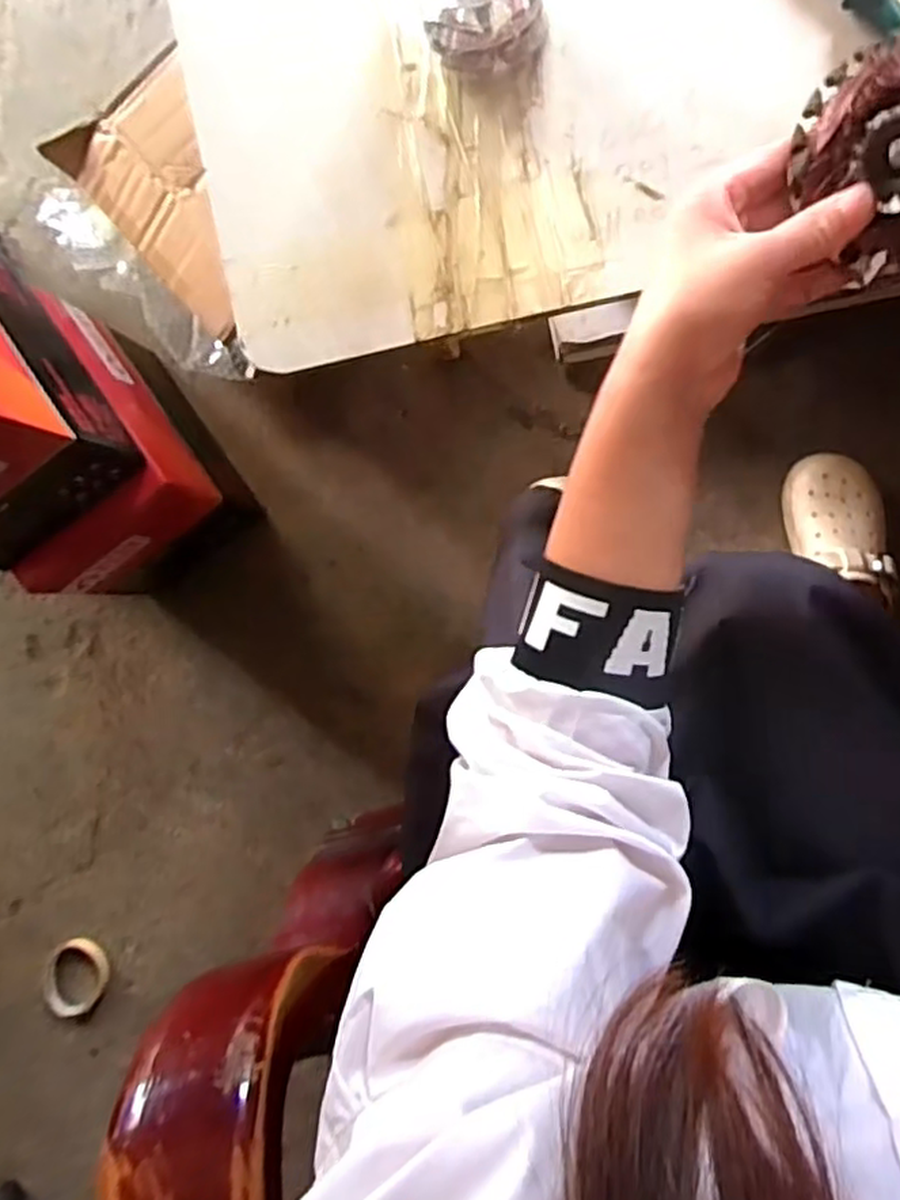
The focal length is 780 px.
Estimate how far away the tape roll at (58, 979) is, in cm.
97.4
